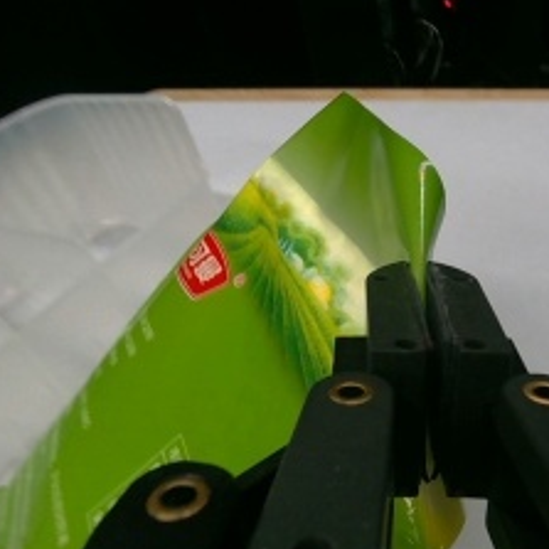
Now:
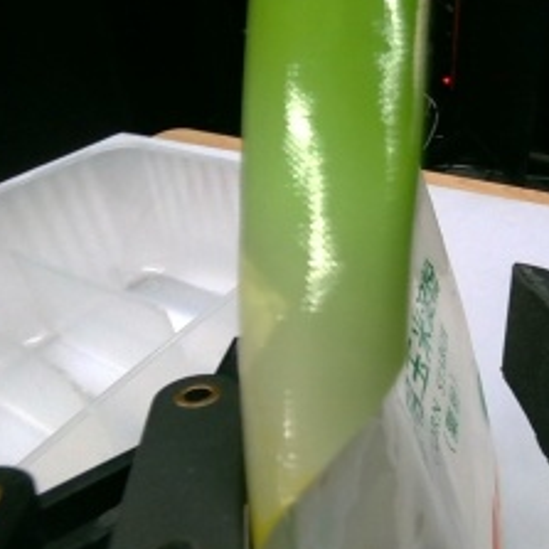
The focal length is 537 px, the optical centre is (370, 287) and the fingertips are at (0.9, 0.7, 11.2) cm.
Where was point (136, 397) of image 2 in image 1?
[62, 324]
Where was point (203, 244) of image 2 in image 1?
[149, 188]
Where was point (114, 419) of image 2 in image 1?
[42, 343]
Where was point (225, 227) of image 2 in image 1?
[163, 167]
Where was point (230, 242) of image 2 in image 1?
[171, 181]
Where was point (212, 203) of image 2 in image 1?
[146, 146]
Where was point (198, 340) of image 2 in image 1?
[126, 271]
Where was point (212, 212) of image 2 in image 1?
[149, 155]
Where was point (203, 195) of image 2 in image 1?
[135, 140]
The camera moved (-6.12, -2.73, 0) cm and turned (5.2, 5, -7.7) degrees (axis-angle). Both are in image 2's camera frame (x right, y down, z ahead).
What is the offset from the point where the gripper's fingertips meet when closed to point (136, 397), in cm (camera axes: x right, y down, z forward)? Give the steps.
Same point in image 1: (62, 324)
Lens distortion: small
With the camera's turn undone = (62, 324) rotated by (-5.2, -5, 7.7) degrees = (-12, 329)
Parallax in x = -12 - 136 = -148 px
Pixels from centre = -12 - 370 = -382 px
Depth = (focal length * move right - pixels from centre * move ahead) / parallax = (537 * (-6.12) - (-382) * 0) / (-148) = (-3286.44 - 0) / (-148) = -3286.44 / (-148) = 22.2 cm
Right of the camera = (x - centre x) * depth / focal length = (136 - 370) * 22.2 / 537 = -9.7 cm
Down from the camera = (y - centre y) * depth / focal length = (397 - 287) * 22.2 / 537 = 4.5 cm
From the fingertips = (right, down, depth) - fingertips = (-9.7, 4.5, 22.2) - (0.9, 0.7, 11.2) = (-10.6, 3.8, 11.0) cm
Would the fingertips close on that exact spot? no
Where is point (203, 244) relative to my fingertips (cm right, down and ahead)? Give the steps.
Same point in image 1: (149, 188)
Lens distortion: small
With the camera's turn undone = (149, 188) rotated by (-5.2, -5, 7.7) degrees = (109, 202)
Parallax in x = 109 - 203 = -94 px
Pixels from centre = 109 - 370 = -261 px
Depth = (focal length * move right - pixels from centre * move ahead) / parallax = (537 * (-6.12) - (-261) * 0) / (-94) = (-3286.44 - 0) / (-94) = -3286.44 / (-94) = 35.0 cm
Right of the camera = (x - centre x) * depth / focal length = (203 - 370) * 35.0 / 537 = -10.9 cm
Down from the camera = (y - centre y) * depth / focal length = (244 - 287) * 35.0 / 537 = -2.8 cm
From the fingertips = (right, down, depth) - fingertips = (-10.9, -2.8, 35.0) - (0.9, 0.7, 11.2) = (-11.8, -3.5, 23.8) cm
Would the fingertips close on that exact spot? no
